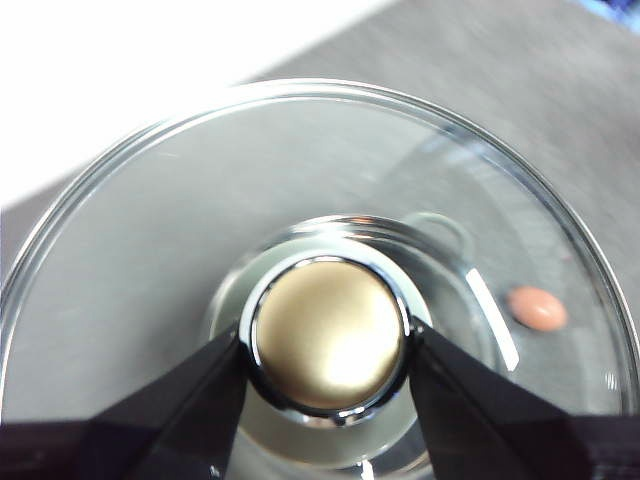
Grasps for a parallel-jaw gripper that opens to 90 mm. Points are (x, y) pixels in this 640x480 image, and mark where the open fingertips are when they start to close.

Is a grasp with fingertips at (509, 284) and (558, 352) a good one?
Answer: Yes

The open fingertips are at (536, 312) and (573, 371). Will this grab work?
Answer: No

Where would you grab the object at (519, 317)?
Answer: [[518, 289], [556, 342]]

